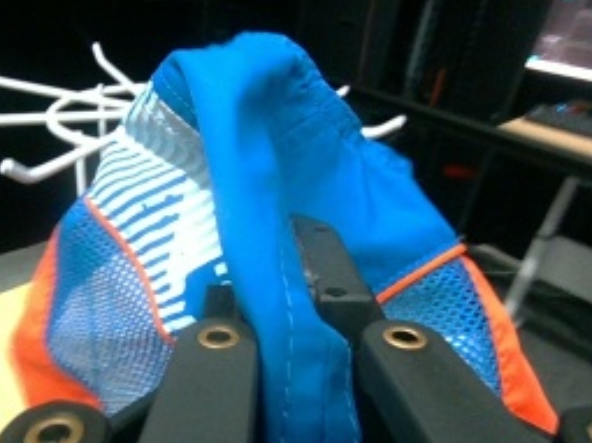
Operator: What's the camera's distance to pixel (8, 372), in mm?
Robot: about 559 mm
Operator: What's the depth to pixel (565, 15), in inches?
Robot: about 55.8 in
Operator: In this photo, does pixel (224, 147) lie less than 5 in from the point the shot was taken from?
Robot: yes
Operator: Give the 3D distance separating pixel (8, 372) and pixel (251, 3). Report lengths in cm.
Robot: about 154.4 cm
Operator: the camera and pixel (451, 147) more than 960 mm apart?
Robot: yes
